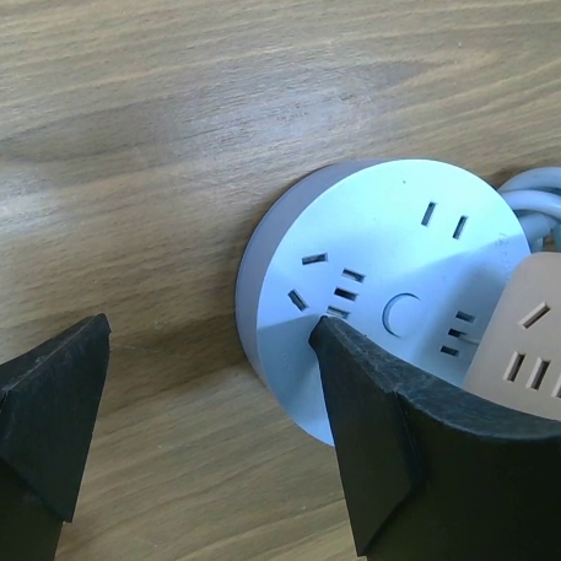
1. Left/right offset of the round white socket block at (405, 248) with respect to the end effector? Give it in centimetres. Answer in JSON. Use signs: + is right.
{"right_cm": 6.1}
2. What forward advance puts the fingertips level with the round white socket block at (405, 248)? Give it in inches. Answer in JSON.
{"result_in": 0.8}
